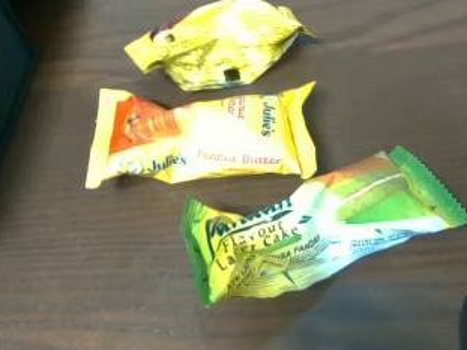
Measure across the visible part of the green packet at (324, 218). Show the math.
Real span ≈ 4.2 cm
Opposite edges: (314, 177), (337, 269)
Span in pixels = sqrt((337 - 314)^2 + (269 - 177)^2) = 95 px
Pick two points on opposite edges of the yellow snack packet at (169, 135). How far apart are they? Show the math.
Real span ≈ 11.3 cm
Opposite edges: (95, 138), (306, 130)
Span in pixels = sqrt((306 - 95)^2 + (138 - 130)^2) = 211 px
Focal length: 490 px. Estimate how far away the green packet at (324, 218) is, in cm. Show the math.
Distance = focal length * real span / span in pixels = 490 * 4.2 / 95 = 21.7 cm
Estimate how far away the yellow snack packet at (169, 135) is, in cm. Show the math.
Distance = focal length * real span / span in pixels = 490 * 11.3 / 211 = 26.2 cm
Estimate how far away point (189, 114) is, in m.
0.261
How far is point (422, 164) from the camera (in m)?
0.243
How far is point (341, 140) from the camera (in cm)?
26.0
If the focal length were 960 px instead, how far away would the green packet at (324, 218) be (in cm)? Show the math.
Distance = focal length * real span / span in pixels = 960 * 4.2 / 95 = 42.4 cm
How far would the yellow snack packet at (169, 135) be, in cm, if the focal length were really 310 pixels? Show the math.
Distance = focal length * real span / span in pixels = 310 * 11.3 / 211 = 16.6 cm
